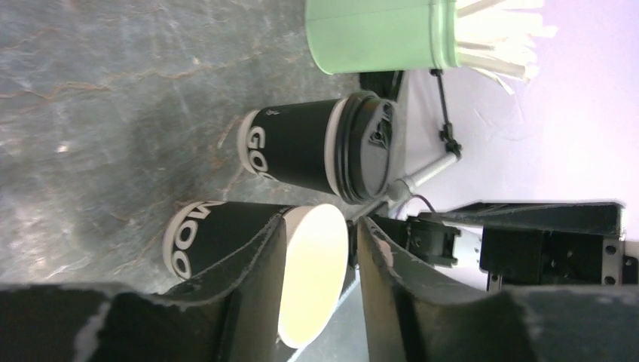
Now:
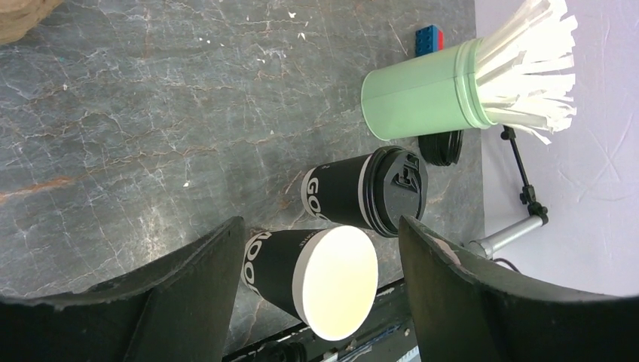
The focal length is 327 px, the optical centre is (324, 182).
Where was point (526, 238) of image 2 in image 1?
[442, 175]
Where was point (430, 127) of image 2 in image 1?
[389, 64]
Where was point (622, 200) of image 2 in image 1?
[523, 140]
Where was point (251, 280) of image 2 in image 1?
[185, 274]
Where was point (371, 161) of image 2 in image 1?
[344, 114]
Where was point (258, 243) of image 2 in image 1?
[190, 225]
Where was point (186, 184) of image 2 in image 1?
[62, 148]
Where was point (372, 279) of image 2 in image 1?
[343, 259]
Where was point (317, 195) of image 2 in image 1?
[263, 151]
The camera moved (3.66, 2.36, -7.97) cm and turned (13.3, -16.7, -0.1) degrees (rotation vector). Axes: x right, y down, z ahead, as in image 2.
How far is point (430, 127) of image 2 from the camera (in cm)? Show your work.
Match in image 1: (389, 64)
Lens distortion: small
Without the rotation = (389, 64) rotated by (-13.3, 16.7, 0.1) degrees = (491, 137)
Shift in x = 491 - 430 = 61 px
Pixels from centre = 491 - 324 = 167 px
Depth = (focal length * move right - pixels from centre * move ahead) / shift = (327 * 3.66 - 167 * (-7.97)) / 61 = (1196.82 - (-1330.99)) / 61 = 2527.81 / 61 = 41.4 cm
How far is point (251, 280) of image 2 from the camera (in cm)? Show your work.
Match in image 1: (185, 274)
Lens distortion: small
Without the rotation = (185, 274) rotated by (-13.3, 16.7, 0.1) degrees = (280, 352)
Shift in y = 352 - 280 = 72 px
Pixels from centre = 352 - 182 = 170 px
Depth = (focal length * move down - pixels from centre * move ahead) / shift = (327 * 2.36 - 170 * (-7.97)) / 72 = (771.72 - (-1354.9)) / 72 = 2126.62 / 72 = 29.5 cm
